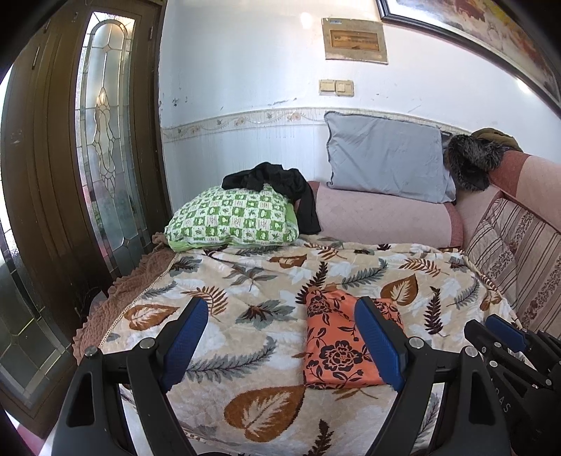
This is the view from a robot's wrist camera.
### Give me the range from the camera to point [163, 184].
From the lens, point [163, 184] is about 119.4 cm away.

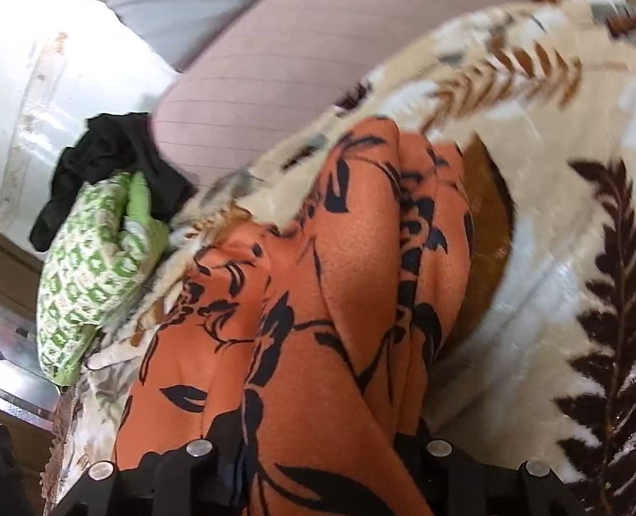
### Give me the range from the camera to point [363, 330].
From the lens, point [363, 330] is about 8.8 cm away.

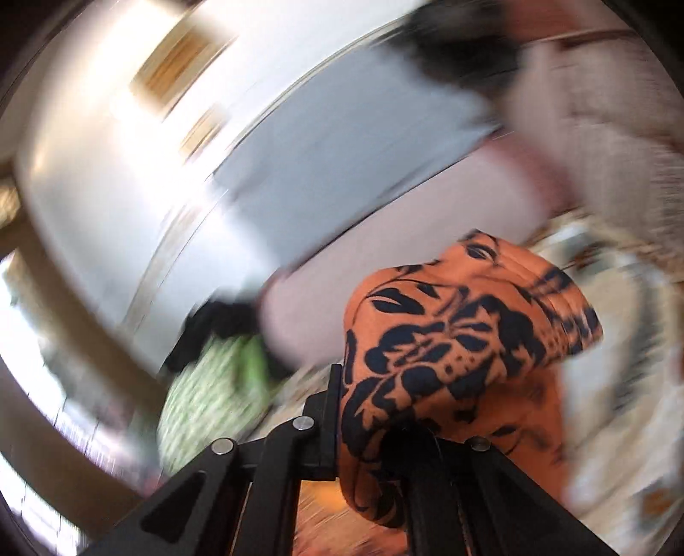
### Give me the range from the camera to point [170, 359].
From the lens, point [170, 359] is about 63.7 cm away.

